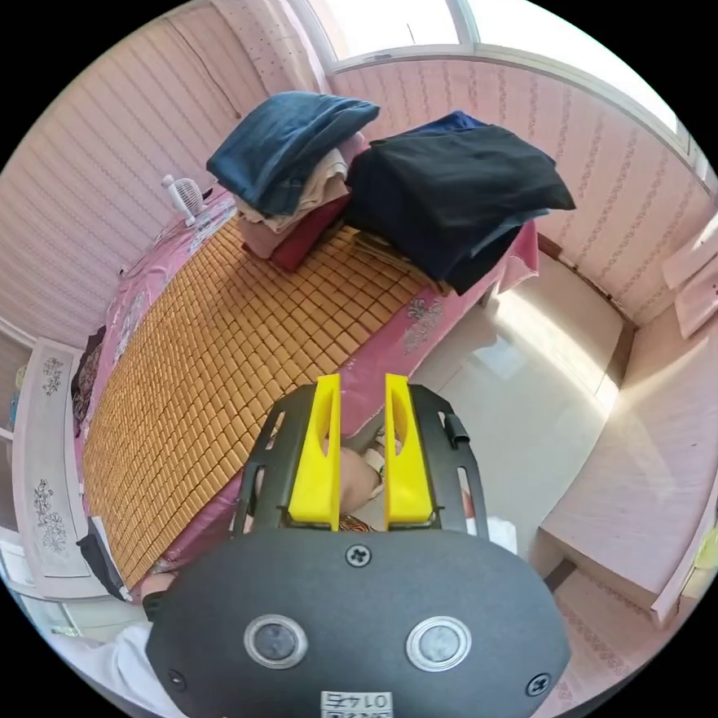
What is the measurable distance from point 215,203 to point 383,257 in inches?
45.64

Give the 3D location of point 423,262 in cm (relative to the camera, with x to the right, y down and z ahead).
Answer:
(9.1, -13.9, 30.5)

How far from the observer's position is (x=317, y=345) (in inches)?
15.25

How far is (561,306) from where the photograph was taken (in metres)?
0.79

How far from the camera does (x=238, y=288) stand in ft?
1.70

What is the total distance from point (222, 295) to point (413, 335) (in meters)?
0.50

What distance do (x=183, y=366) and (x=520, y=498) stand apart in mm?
1125

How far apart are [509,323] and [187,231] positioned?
1.60 m

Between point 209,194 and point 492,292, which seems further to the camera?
point 209,194

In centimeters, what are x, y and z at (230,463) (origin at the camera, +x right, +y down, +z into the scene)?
(-23.8, 18.7, 35.4)

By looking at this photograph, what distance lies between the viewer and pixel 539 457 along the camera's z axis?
624 mm

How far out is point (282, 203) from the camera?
0.34 metres

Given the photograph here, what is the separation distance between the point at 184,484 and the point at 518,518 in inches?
39.87

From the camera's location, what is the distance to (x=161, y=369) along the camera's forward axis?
529 mm

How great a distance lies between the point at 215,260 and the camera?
633 mm

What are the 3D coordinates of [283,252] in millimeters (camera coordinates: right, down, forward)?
(-156, -222, 433)

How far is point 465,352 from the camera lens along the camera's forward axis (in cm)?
83.9

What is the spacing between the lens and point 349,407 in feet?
1.34

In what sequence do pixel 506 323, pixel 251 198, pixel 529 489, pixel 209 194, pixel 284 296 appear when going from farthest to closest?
pixel 209 194 → pixel 506 323 → pixel 529 489 → pixel 284 296 → pixel 251 198

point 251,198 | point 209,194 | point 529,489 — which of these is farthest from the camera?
point 209,194

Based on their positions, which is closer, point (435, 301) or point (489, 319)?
point (435, 301)

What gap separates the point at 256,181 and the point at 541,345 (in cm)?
106.5

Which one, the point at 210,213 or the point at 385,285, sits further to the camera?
the point at 210,213
